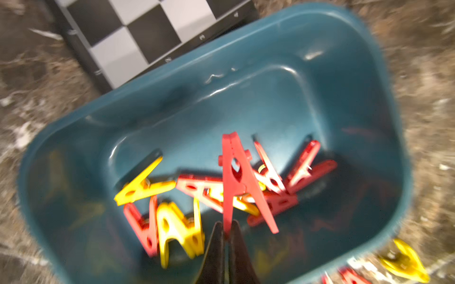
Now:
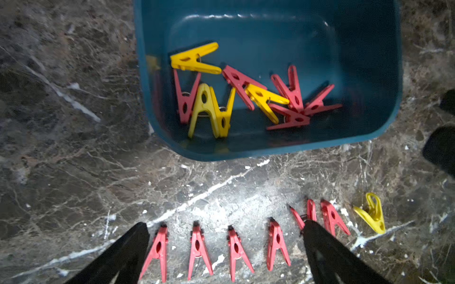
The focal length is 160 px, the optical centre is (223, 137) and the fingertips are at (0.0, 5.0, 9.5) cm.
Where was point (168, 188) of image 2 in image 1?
out of view
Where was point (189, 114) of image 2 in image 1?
[157, 246]
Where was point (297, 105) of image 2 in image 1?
[276, 188]
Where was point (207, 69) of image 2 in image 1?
[159, 190]
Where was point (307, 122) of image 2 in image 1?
[295, 201]
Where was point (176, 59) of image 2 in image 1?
[120, 198]
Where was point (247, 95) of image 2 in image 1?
[212, 200]
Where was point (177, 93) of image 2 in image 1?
[136, 230]
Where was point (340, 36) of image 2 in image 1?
[313, 76]
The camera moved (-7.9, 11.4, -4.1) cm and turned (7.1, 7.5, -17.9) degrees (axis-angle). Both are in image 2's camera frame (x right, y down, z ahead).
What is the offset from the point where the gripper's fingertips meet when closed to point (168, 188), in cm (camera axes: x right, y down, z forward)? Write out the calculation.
Same point in image 1: out of view, so can't triangulate
Estimated depth ~ 18.9 cm
Right of the camera ~ -6.5 cm
Down from the camera ~ 5.7 cm
From the fingertips = (right, down, depth) - fingertips = (-6.5, 5.7, 18.9) - (0.0, 5.0, 9.5) = (-6.5, 0.7, 9.4) cm
If I closed now, would that point be between the fingertips? no
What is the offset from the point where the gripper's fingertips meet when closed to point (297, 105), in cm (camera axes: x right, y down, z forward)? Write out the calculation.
Same point in image 1: (276, 188)
Lens distortion: small
With the camera's turn undone = (276, 188) rotated by (-7.1, -7.5, 17.9) degrees = (235, 220)
Shift in y = 220 - 105 = 115 px
Pixels from centre = 220 - 137 = 83 px
Depth = (focal length * move down - pixels from centre * move ahead) / shift = (160 * 11.4 - 83 * (-4.1)) / 115 = (1824 - (-340.3)) / 115 = 2164.3 / 115 = 18.8 cm
Right of the camera ~ 8.7 cm
Down from the camera ~ -3.6 cm
From the fingertips = (right, down, depth) - fingertips = (8.7, -3.6, 18.8) - (0.0, 5.0, 9.5) = (8.7, -8.6, 9.3) cm
If I closed now, would that point be between the fingertips? no
